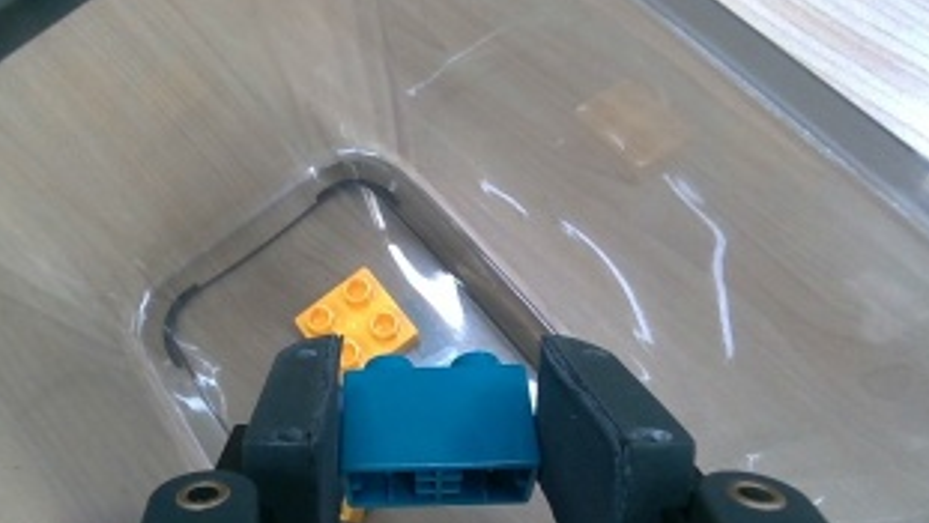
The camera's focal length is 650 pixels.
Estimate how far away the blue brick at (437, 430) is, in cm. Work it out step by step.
True span ≈ 2.2 cm
Edge pixels: (436, 369), (440, 504)
Span in the image = √((440 - 436)² + (504 - 369)²) = 135 px
Distance = focal length · true span / span in the image = 650 · 2.2 / 135 = 10.6 cm
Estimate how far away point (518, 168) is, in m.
0.247
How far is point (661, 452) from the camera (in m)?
0.070
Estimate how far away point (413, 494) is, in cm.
10.3
